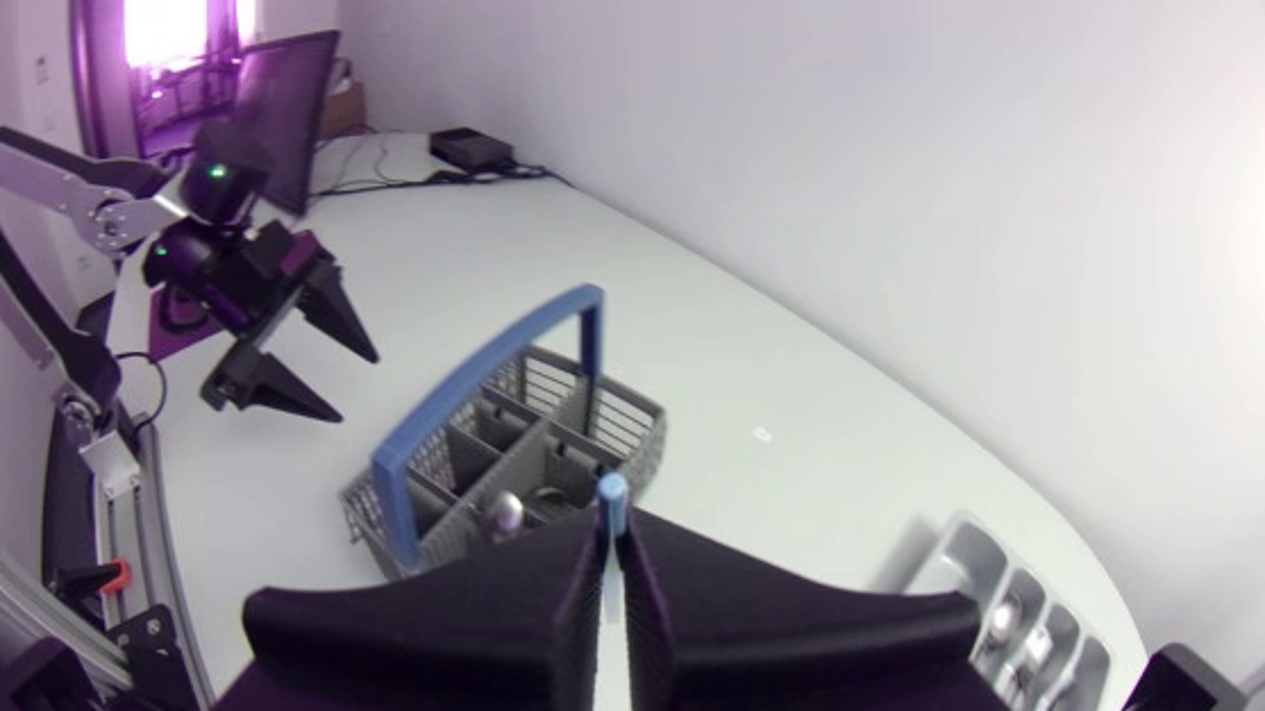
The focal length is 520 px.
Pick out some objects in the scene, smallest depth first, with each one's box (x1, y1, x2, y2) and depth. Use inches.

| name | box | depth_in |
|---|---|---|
| metal spoon | [486, 491, 525, 543] | 12.5 |
| metal spoon | [983, 593, 1022, 650] | 14.7 |
| gray cutlery basket | [341, 286, 665, 579] | 15.6 |
| black computer monitor | [232, 30, 338, 216] | 31.6 |
| brown cardboard box | [318, 82, 366, 139] | 72.8 |

